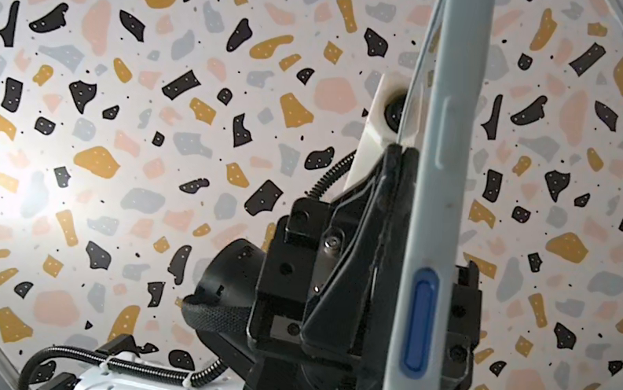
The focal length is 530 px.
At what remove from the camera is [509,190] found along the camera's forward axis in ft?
2.62

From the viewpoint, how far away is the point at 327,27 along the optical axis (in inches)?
32.64

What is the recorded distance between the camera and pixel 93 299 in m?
0.77

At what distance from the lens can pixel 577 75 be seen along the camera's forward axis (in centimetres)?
80.9

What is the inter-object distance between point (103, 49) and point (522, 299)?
2.331 ft

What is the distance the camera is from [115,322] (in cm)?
77.1

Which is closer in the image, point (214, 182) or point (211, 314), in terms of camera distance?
point (211, 314)

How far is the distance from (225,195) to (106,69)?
0.24 meters

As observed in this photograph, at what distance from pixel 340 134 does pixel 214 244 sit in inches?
9.54

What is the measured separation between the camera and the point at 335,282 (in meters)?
0.19

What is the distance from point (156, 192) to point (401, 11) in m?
0.44

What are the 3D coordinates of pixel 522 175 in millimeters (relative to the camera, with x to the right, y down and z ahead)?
(322, -23, 799)

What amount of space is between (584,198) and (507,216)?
0.396 ft

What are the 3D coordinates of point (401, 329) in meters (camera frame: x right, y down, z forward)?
(0.017, 0.024, 0.098)

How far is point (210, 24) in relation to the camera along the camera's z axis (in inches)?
32.71

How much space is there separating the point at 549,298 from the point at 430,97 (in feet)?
2.48

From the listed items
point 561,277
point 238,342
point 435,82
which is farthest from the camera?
point 561,277

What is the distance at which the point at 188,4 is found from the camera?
834 mm

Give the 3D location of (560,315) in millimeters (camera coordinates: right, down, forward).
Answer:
(384, 175, 775)

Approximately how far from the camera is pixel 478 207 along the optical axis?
796 mm

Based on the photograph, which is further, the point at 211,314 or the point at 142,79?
the point at 142,79

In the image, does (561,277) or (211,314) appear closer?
(211,314)

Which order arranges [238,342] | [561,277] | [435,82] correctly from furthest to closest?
1. [561,277]
2. [238,342]
3. [435,82]
